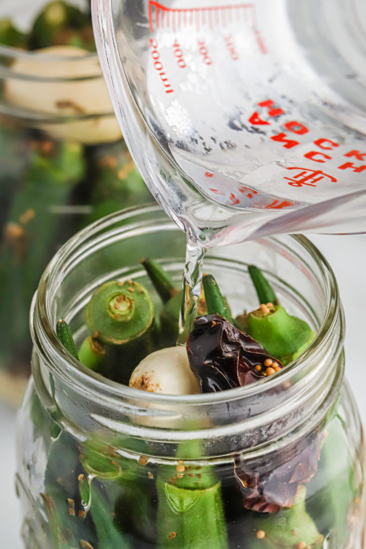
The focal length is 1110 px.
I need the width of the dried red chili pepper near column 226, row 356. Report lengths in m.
roughly 0.020 m
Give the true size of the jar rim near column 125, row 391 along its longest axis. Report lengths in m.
roughly 0.070 m
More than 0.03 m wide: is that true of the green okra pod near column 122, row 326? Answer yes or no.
no
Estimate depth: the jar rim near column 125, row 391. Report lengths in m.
roughly 0.239 m
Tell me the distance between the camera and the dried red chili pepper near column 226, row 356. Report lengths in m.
roughly 0.247 m
